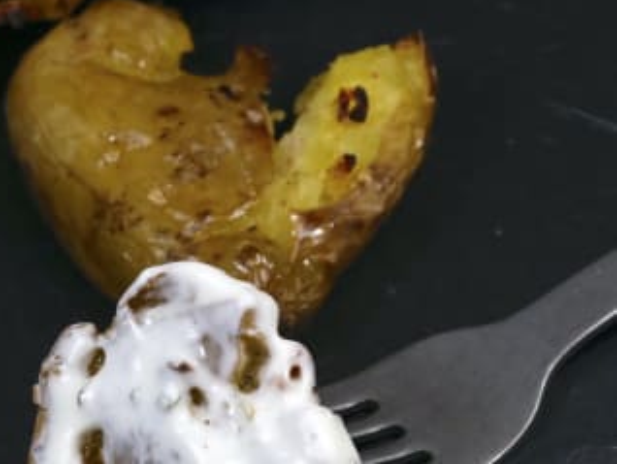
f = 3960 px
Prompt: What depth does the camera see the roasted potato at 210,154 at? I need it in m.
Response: The depth is 0.57 m.

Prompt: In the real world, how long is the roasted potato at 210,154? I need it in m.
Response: My estimate is 0.06 m.

